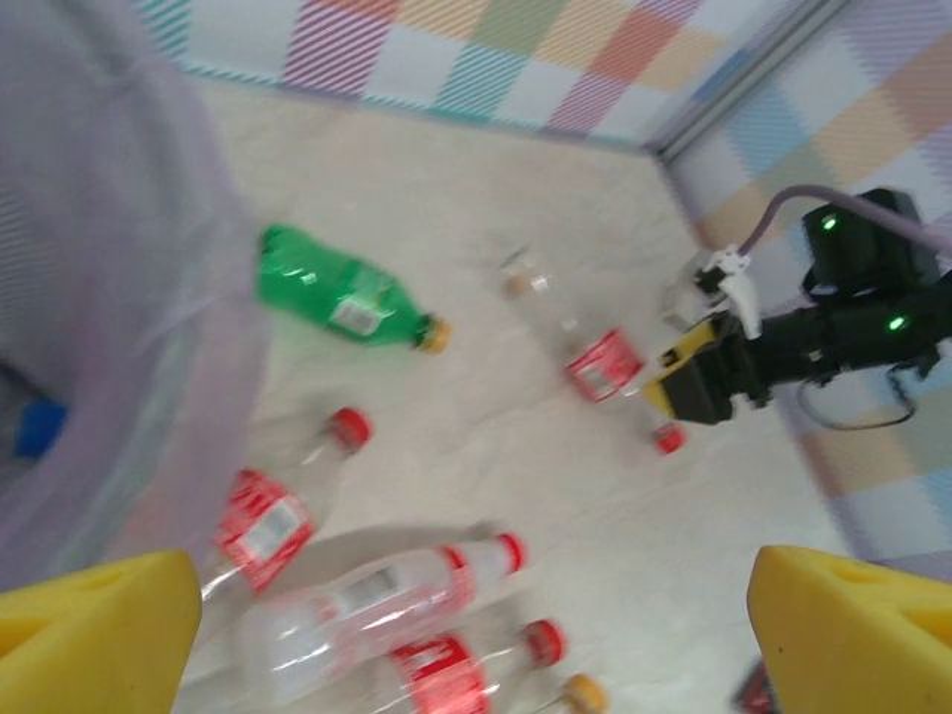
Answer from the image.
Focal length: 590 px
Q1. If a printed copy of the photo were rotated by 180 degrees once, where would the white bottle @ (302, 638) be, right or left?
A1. right

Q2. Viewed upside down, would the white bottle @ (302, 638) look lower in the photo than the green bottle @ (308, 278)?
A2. no

